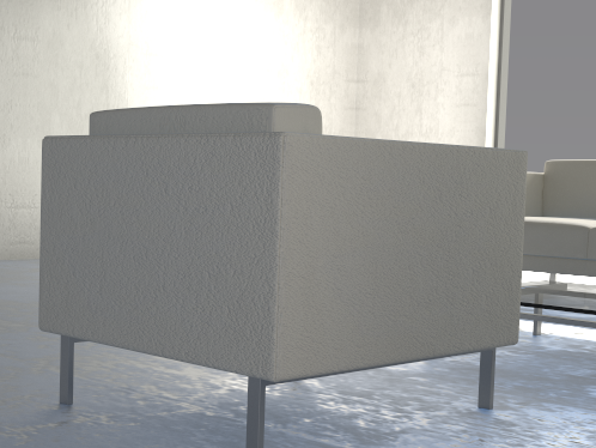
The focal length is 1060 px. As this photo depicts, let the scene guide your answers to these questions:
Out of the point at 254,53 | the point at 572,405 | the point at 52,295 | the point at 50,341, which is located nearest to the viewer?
the point at 52,295

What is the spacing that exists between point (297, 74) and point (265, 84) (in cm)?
35

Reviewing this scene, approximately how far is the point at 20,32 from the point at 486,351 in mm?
4455

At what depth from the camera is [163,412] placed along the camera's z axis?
2.28 m

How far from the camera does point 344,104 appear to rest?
8.33 m

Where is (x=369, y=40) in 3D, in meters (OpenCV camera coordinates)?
(0.55, -1.42, 8.34)

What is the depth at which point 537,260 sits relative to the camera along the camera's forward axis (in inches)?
184

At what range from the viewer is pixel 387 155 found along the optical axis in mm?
2050

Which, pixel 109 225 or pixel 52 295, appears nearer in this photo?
pixel 109 225

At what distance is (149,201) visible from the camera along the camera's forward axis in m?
2.08

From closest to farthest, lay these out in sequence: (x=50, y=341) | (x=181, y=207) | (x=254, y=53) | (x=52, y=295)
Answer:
1. (x=181, y=207)
2. (x=52, y=295)
3. (x=50, y=341)
4. (x=254, y=53)

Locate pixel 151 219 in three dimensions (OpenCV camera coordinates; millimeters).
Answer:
(-289, -8, 2080)

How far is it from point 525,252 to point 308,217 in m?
2.97

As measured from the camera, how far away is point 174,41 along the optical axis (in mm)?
7029

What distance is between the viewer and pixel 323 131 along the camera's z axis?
8178mm

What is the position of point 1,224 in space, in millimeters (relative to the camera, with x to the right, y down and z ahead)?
(-1737, 2, 6121)

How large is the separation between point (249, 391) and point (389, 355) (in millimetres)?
319

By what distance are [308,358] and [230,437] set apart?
11.4 inches

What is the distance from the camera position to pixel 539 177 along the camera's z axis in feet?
17.4

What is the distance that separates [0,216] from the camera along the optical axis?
6115 millimetres

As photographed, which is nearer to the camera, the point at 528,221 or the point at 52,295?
the point at 52,295

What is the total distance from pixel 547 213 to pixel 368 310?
3.46 meters

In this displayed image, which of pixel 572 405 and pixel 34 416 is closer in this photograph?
pixel 34 416
